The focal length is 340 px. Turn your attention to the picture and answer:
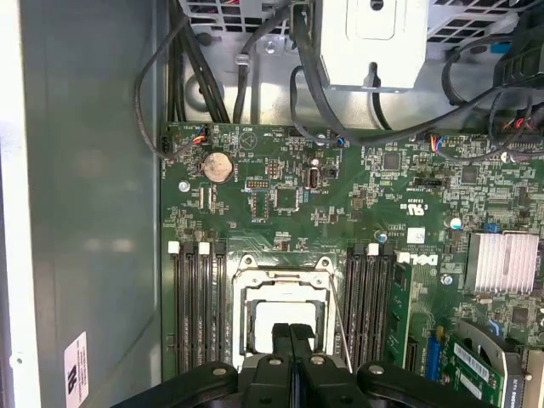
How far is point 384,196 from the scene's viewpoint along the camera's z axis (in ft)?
0.807

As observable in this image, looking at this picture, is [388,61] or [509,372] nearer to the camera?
[388,61]

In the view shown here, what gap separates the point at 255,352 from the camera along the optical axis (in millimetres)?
249

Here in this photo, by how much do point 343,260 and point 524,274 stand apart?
0.134 meters

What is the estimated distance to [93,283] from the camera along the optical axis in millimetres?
151

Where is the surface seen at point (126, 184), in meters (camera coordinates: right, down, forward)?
(-0.080, -0.013, 0.185)

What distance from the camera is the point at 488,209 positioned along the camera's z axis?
0.817ft

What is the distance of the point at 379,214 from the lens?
24.7 centimetres

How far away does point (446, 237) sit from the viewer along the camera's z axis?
25.1cm

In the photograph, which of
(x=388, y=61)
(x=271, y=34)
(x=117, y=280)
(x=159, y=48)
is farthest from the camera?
(x=271, y=34)

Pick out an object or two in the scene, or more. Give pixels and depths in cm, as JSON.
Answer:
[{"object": "motherboard", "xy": [280, 196], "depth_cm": 24.3}]

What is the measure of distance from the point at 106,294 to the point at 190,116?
0.142 meters

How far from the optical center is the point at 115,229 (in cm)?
17.2

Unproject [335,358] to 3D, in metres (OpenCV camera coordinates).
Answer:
(0.023, 0.053, 0.119)

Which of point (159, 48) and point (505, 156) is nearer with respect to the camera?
point (159, 48)

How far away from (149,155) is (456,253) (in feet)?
0.766

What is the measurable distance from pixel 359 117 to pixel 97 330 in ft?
0.706

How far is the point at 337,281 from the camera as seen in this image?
25.2cm
